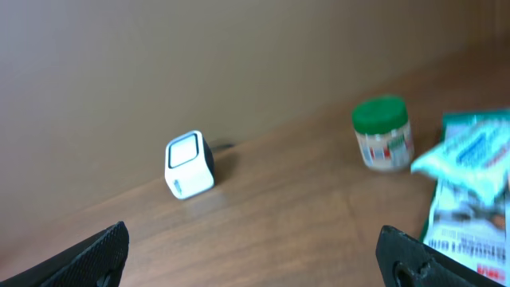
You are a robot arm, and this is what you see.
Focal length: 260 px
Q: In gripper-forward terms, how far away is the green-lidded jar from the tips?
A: Approx. 23.4 centimeters.
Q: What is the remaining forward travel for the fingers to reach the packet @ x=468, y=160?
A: Approx. 16.5 centimeters.
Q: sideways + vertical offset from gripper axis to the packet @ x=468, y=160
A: Right 22.4 centimeters / down 5.6 centimeters.
